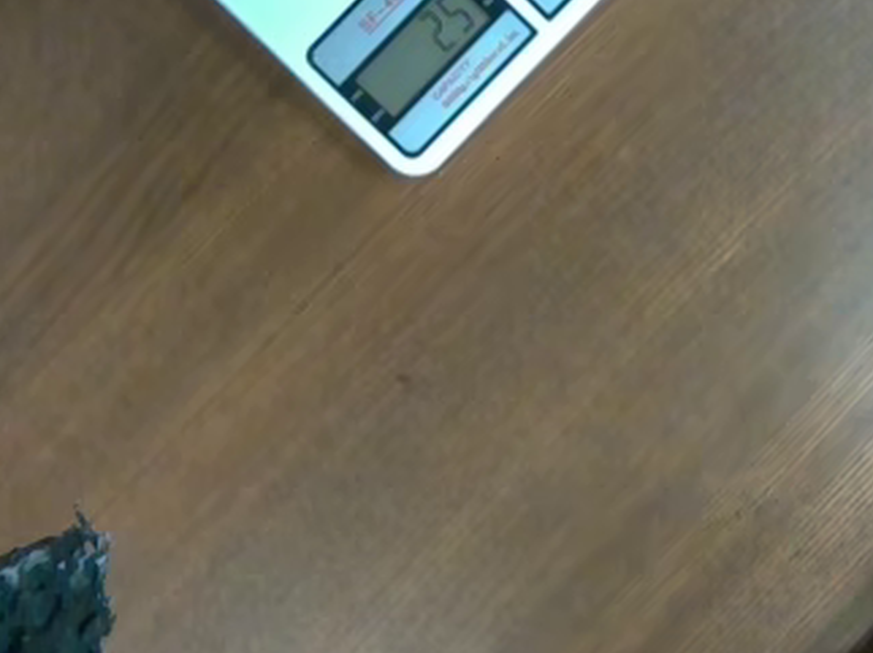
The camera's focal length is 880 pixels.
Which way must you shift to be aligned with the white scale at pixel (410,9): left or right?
Left
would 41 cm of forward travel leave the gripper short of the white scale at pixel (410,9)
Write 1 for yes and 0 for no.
0
